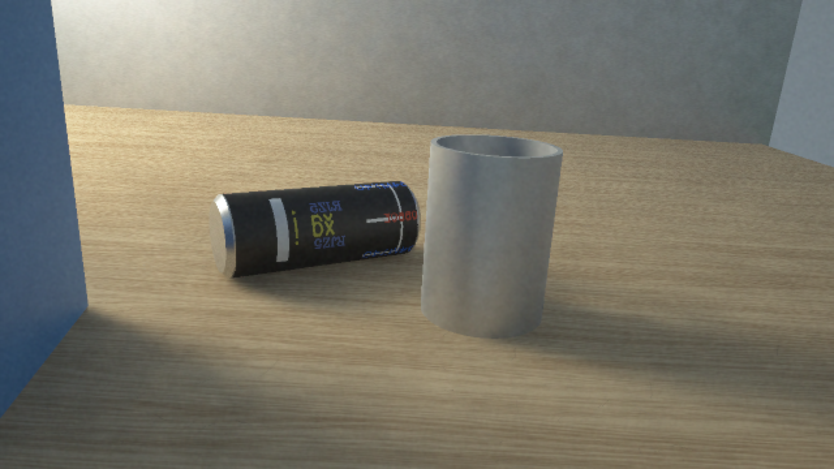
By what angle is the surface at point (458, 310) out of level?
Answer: About 90°
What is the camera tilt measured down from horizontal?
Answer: About 18°
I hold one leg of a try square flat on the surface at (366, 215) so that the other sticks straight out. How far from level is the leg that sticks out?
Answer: About 27°
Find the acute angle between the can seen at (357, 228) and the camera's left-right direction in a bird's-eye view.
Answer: About 30°
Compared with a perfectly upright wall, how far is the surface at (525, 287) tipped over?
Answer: About 0°
